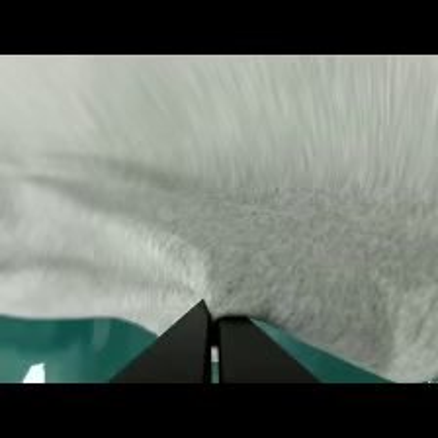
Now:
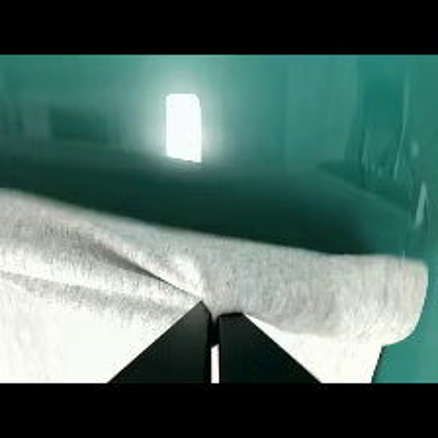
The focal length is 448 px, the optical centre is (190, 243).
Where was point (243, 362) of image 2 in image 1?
on the gripper
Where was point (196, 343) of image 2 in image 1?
on the gripper
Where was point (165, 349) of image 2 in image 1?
on the gripper
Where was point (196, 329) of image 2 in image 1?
on the gripper
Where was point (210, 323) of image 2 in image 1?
on the gripper
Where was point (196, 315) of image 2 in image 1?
on the gripper
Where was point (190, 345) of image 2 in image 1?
on the gripper
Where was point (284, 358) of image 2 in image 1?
on the gripper
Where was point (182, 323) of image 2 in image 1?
on the gripper
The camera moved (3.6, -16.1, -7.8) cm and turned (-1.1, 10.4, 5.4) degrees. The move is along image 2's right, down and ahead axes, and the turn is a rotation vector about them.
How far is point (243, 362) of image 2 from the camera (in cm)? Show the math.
In image 1: it moves with the camera, so can't triangulate
Depth ≈ 11.3 cm
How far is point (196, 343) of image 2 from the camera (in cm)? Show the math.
In image 1: it moves with the camera, so can't triangulate
Depth ≈ 12.6 cm
